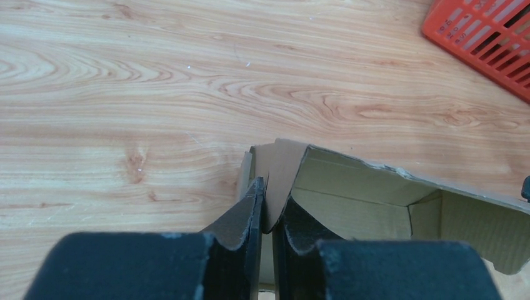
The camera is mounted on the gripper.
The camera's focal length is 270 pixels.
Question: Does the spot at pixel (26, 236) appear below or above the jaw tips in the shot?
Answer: Below.

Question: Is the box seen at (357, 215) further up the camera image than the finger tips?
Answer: No.

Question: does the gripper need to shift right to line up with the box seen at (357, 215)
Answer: Yes.

